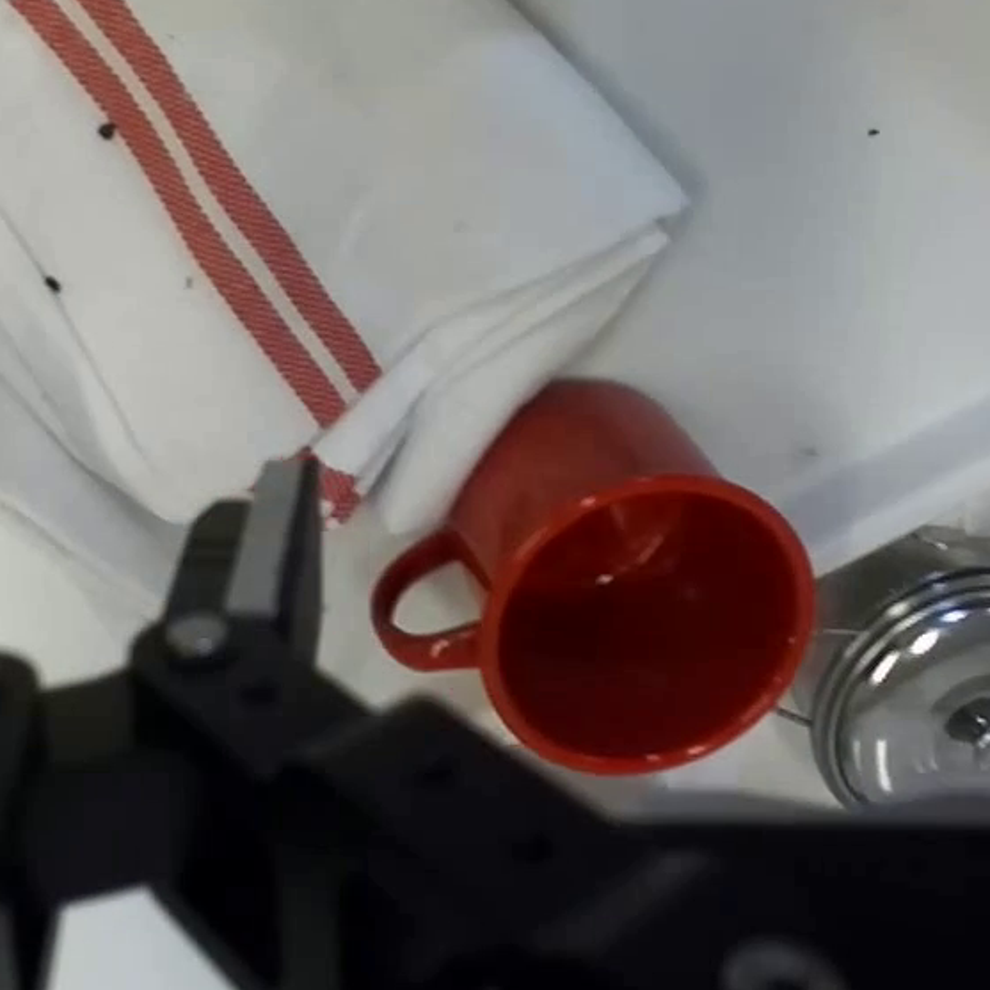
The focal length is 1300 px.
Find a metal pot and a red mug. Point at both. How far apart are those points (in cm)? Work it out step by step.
Metal pot: pixel (950, 713), depth ≈ 42.2 cm
Red mug: pixel (633, 562), depth ≈ 42.1 cm
Difference across the image ≈ 11.4 cm
Depth difference = 42.2 - 42.1 = 0.1 cm
Distance = √(difference across the image² + depth difference²) = √(11.4² + 0.1²) = 11.4 cm
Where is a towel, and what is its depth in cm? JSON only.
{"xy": [262, 198], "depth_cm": 35.3}
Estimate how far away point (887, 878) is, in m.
0.09
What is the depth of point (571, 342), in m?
0.38
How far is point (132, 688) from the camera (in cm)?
11.5
